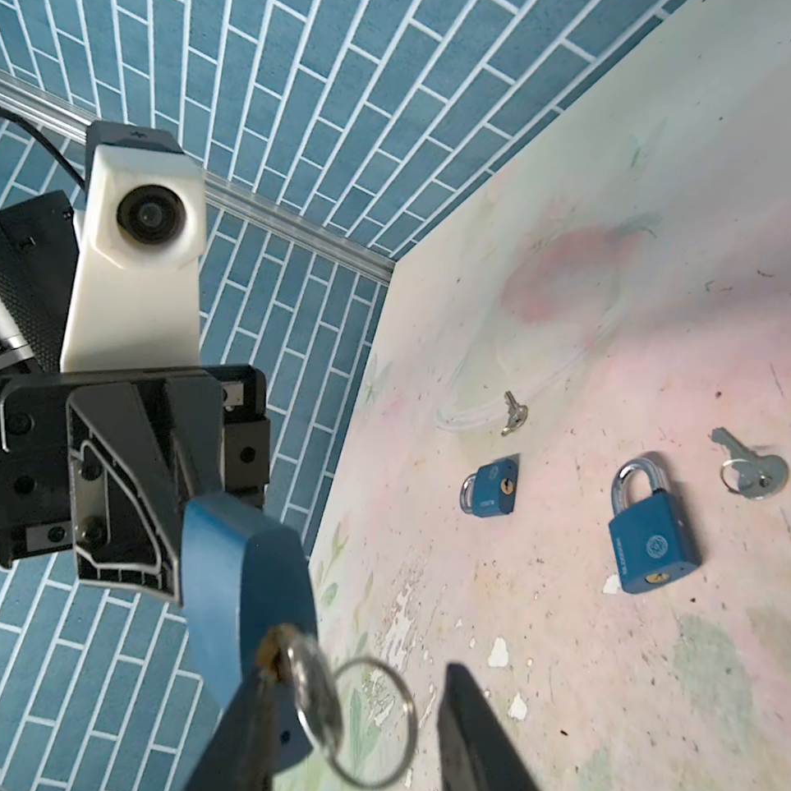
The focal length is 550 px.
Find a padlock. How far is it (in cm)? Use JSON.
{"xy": [654, 543], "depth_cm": 26.5}
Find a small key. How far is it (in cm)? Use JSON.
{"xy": [757, 471], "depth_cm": 24.2}
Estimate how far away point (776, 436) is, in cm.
24.2
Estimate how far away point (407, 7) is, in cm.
50.6
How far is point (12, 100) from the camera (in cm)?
81.1
